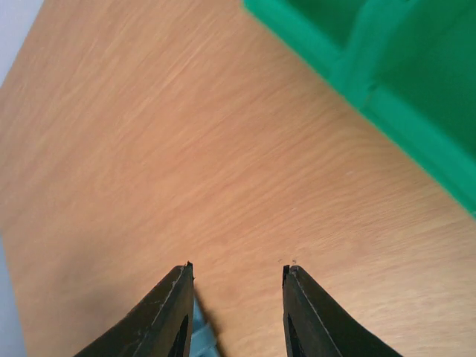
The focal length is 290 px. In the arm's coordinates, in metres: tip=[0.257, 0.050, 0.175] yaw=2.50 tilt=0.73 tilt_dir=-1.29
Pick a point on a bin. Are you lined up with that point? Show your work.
Bin: at (387, 82)
Where the gripper would land, going straight down: (360, 214)
Gap right in the image ≈ 0.025 m
Gap up in the image ≈ 0.089 m
Image right, in the arm's axes = (cos(yaw), sin(yaw)) = (cos(2.50), sin(2.50)) = (-0.801, 0.598)
Image up, in the arm's axes = (-sin(yaw), cos(yaw)) = (-0.598, -0.801)
Move = gap right × image right + gap up × image up = 0.025 × (-0.801, 0.598) + 0.089 × (-0.598, -0.801) = (-0.073, -0.056) m
Target = tip + move = (0.257, 0.050) + (-0.073, -0.056) = (0.184, -0.006) m
Distance to move = √((-0.073)² + (-0.056)²) = 0.092 m
Lined up (within 0.02 m)? 0.092 ≥ 0.02, so no
